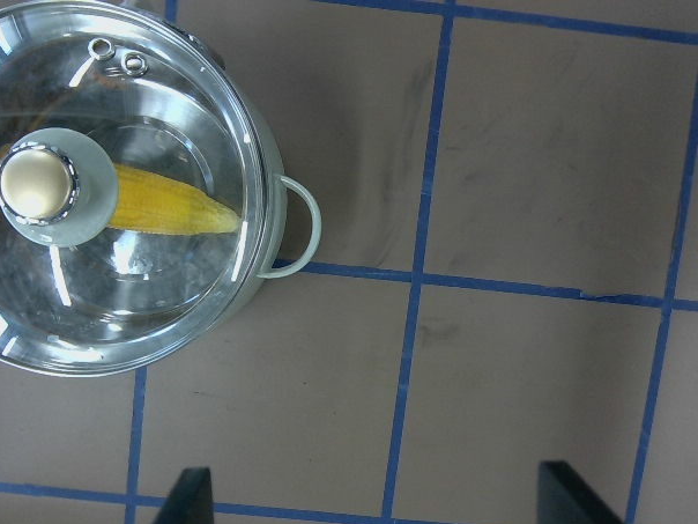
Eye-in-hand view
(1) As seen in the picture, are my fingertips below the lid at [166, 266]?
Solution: Yes.
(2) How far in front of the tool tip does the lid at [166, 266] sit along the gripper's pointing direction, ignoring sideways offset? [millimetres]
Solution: About 283mm.
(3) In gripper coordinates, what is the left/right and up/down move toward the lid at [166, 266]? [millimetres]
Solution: 147mm left; 41mm up.
